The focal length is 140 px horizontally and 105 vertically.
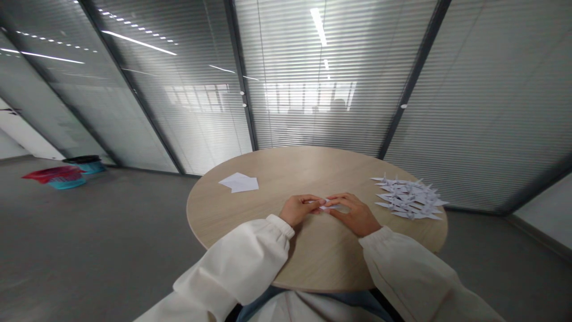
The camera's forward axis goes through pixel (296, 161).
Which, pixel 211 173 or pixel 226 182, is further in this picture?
pixel 211 173

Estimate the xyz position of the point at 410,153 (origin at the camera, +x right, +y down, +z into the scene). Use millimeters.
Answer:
(842, -77, 1052)

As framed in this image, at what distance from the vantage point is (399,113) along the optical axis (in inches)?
37.89

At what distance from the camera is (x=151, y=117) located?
1.499 m

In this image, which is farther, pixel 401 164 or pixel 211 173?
pixel 401 164

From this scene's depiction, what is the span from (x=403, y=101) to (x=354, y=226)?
1.095 m

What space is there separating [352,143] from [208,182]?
1486mm

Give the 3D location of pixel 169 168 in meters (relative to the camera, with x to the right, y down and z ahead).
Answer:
(-1.747, 0.125, 1.969)

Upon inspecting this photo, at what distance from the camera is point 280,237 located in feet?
0.823

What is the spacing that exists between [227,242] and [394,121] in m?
1.220

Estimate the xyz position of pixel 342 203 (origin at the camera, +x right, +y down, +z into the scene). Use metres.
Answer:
(0.102, 0.123, 0.314)

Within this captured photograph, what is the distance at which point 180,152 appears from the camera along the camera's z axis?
175.8cm

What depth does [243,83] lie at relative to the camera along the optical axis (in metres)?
1.041

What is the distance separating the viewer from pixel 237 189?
1.581 feet

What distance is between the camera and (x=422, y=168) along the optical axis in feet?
3.572

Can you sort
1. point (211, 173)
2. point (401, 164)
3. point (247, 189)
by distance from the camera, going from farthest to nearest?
1. point (401, 164)
2. point (211, 173)
3. point (247, 189)

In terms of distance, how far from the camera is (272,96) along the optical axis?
7182 mm

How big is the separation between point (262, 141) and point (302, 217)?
1160 millimetres

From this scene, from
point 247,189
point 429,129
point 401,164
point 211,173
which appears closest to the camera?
point 247,189

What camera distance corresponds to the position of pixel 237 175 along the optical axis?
574 mm

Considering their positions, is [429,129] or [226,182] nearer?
[226,182]

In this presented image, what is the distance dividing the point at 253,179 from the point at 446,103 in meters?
1.308

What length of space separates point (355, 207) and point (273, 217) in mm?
170
